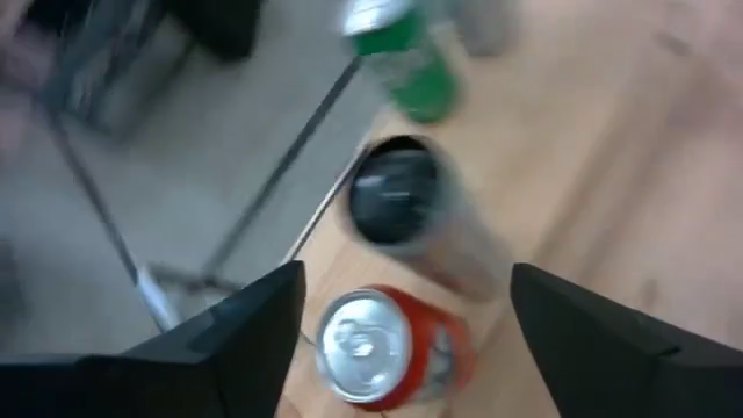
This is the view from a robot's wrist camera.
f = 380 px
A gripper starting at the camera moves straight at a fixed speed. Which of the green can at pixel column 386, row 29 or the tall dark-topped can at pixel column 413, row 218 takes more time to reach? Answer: the green can
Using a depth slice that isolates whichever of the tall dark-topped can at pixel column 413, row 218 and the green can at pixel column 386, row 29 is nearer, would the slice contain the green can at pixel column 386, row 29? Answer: no
